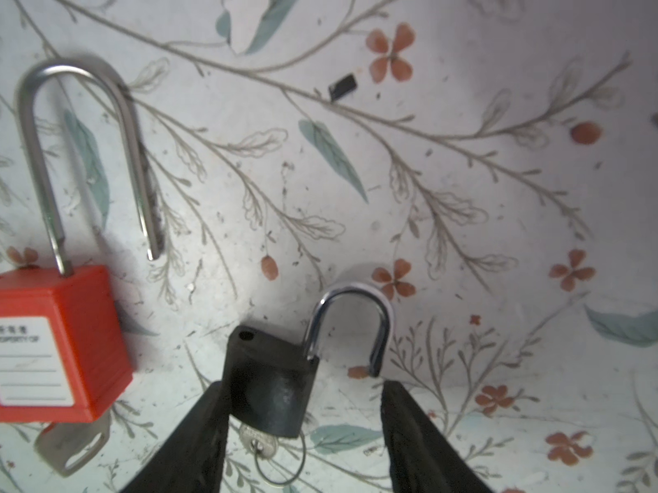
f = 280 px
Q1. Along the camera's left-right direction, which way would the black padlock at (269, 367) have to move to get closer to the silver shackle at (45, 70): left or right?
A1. left

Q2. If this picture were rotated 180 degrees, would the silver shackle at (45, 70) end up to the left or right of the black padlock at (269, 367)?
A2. right

